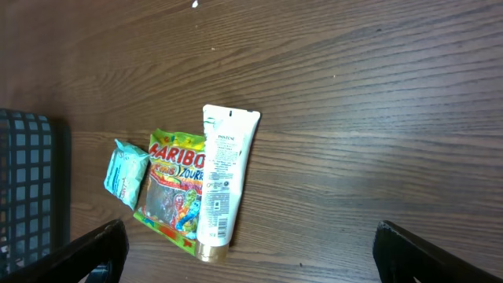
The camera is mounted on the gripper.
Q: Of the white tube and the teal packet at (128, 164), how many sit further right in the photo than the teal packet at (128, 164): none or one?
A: One.
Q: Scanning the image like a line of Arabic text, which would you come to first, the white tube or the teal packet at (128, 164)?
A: The white tube.
